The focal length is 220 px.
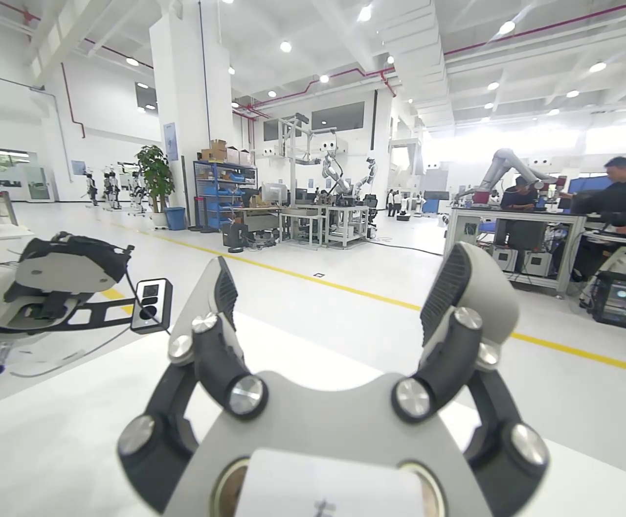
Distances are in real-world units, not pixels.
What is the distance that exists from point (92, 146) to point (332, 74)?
6.629m

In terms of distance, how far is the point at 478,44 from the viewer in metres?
4.468

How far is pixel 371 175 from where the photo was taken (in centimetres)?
461.2

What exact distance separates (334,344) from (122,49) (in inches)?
325.98

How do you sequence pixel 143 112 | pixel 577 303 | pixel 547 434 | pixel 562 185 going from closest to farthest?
pixel 547 434, pixel 577 303, pixel 562 185, pixel 143 112

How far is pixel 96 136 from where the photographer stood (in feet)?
18.639

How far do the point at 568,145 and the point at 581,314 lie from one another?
18.792ft

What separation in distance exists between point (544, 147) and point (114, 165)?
11367 millimetres

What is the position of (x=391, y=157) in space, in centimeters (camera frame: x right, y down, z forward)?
(178.8, -255.5, 657.0)

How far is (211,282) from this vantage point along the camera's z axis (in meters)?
0.096

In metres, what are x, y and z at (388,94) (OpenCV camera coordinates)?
(1.604, -4.214, 6.203)

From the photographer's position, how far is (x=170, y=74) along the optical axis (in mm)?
4085

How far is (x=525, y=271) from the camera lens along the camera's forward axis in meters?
2.632

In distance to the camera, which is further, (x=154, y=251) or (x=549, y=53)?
(x=549, y=53)

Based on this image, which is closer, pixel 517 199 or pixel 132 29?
pixel 517 199

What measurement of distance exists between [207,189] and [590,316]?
6053 mm

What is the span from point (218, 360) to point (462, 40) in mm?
6677

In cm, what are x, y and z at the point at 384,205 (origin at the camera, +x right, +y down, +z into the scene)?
(162.3, -111.9, 678.0)

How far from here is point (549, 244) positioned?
2.657m

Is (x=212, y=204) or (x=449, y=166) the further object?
(x=449, y=166)

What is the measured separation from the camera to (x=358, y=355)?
152.6 centimetres

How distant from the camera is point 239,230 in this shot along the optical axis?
3.987 metres

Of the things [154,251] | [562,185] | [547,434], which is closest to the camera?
[547,434]
